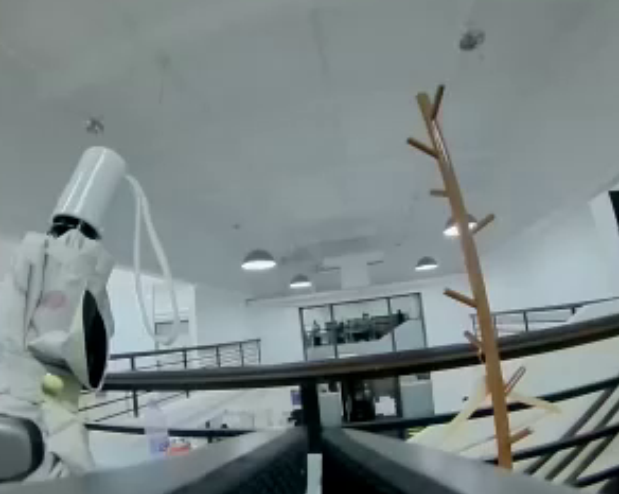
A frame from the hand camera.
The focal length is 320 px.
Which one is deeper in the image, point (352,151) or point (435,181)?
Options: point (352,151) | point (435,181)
point (435,181)

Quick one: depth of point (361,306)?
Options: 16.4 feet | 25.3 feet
25.3 feet

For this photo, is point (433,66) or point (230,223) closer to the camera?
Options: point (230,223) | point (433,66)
point (433,66)

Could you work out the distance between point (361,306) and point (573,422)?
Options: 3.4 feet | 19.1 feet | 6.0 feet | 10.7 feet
19.1 feet

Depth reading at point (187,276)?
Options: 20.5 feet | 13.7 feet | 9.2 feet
20.5 feet

